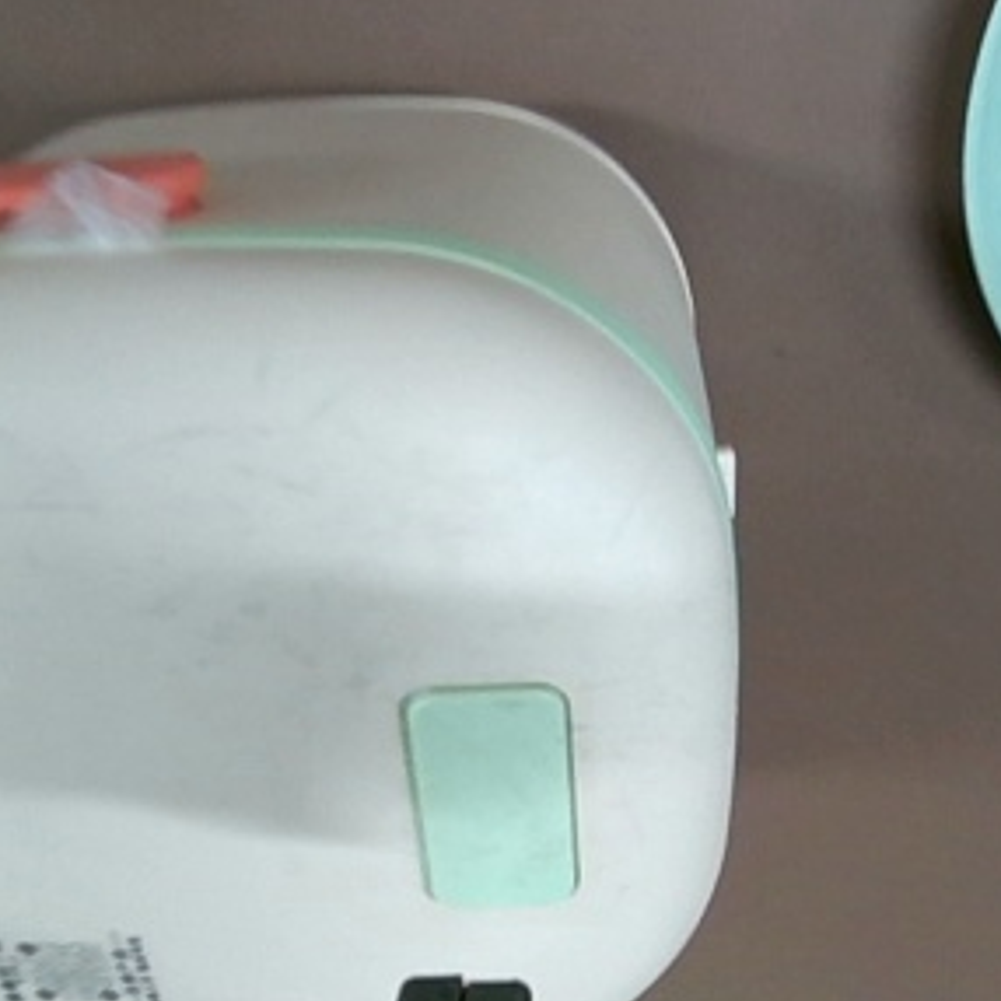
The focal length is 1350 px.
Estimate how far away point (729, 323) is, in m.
0.365
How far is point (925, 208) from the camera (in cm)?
34.6
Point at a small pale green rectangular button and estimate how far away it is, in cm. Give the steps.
Location: (488, 747)
Opposite edges: (415, 800), (572, 791)
Size in pixels = √((572 − 415)² + (800 − 791)²) = 157 px
Actual size ≈ 2.5 cm
Distance = focal length × actual size / size in pixels = 1350 × 2.5 / 157 = 21.5 cm
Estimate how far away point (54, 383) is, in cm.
19.0
